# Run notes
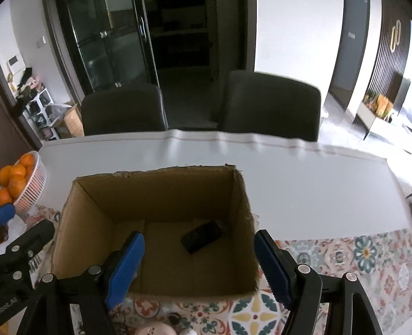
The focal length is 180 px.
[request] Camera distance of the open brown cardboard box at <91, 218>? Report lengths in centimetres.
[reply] Approx. 23.9 cm
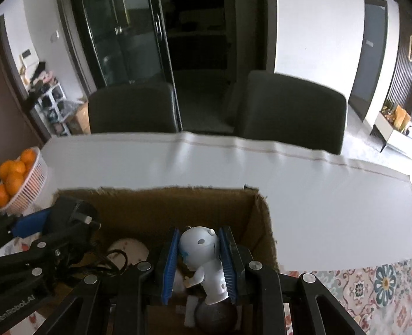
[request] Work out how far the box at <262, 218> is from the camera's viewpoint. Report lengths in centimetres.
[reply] Approx. 13.9 cm
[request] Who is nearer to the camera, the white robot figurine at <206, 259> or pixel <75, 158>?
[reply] The white robot figurine at <206, 259>
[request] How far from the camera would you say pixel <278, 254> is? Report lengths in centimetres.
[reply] Approx. 24.8 cm
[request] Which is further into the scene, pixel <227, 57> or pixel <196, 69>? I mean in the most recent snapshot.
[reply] Pixel <196, 69>
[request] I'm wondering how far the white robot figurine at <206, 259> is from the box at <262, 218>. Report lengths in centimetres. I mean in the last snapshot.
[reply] Approx. 6.3 cm
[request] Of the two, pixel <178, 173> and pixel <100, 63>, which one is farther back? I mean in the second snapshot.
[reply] Pixel <100, 63>
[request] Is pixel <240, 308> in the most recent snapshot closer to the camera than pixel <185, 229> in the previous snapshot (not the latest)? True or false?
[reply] True
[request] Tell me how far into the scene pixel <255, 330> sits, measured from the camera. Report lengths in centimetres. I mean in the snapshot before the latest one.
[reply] Approx. 19.1 cm
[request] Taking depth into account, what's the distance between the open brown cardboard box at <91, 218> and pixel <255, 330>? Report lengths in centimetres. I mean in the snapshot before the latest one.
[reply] Approx. 32.9 cm
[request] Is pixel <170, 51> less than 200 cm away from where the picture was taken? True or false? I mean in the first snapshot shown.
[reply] False
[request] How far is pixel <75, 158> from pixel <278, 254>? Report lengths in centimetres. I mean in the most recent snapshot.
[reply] Approx. 58.2 cm
